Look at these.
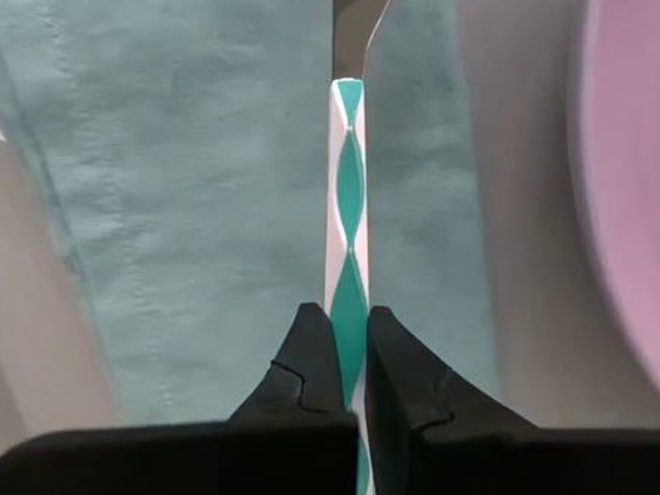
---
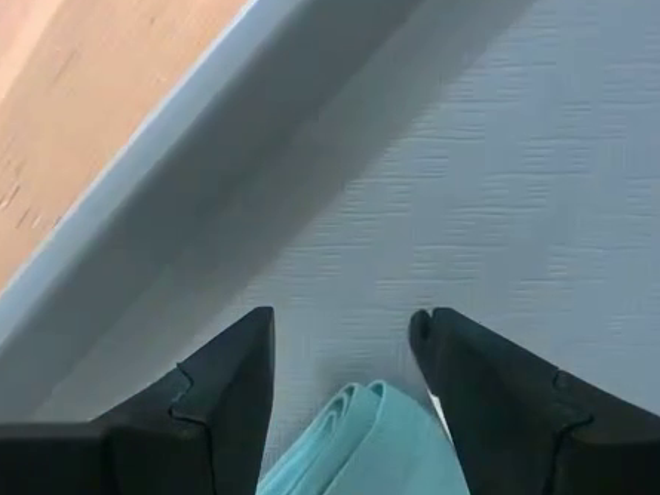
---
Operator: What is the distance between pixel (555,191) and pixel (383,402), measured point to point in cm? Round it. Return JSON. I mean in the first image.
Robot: {"value_cm": 10}
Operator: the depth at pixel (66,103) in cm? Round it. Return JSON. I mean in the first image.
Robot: {"value_cm": 13}
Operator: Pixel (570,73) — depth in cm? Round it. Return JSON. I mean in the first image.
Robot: {"value_cm": 14}
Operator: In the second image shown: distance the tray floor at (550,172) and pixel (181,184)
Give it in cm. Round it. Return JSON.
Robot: {"value_cm": 9}
